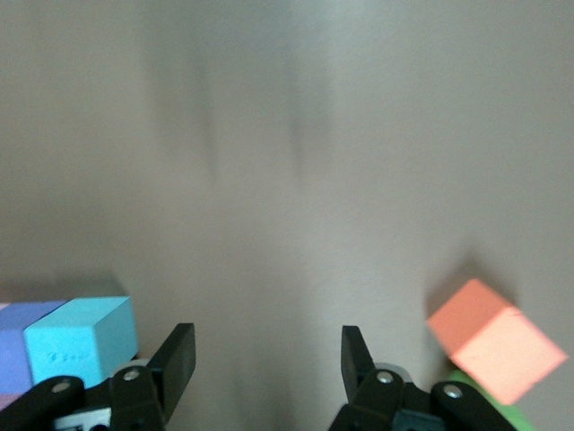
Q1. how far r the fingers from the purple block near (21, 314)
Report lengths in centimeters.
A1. 28.4

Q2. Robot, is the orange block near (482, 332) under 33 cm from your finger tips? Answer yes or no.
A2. yes

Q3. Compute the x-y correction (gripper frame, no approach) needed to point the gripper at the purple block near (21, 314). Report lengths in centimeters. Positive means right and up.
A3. [-23.8, -3.9]

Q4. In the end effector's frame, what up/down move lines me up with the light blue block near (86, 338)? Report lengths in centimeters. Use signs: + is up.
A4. -4.6

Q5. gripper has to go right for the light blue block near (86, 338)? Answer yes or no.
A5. no

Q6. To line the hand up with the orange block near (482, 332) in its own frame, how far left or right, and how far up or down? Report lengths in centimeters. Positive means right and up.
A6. [15.7, -3.2]

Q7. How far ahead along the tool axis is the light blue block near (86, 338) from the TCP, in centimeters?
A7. 11.4

